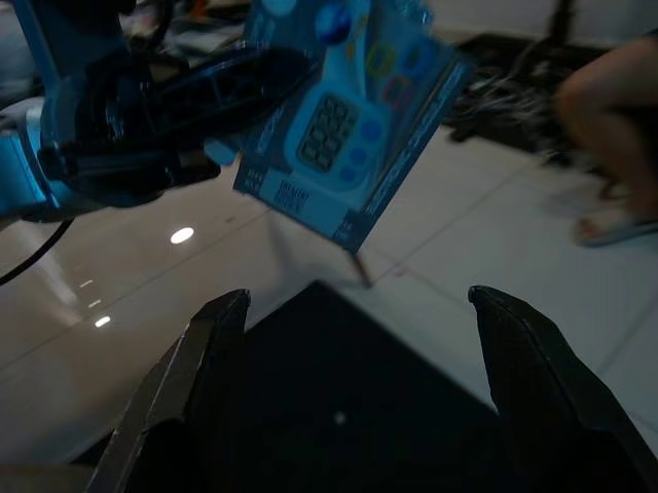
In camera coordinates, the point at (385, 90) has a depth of 17.0cm.
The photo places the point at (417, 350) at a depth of 94.6cm.
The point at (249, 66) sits 16.1cm from the camera.
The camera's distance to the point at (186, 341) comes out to 8.4cm.
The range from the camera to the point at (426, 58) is 16.7cm.
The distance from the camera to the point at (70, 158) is 17.1cm.
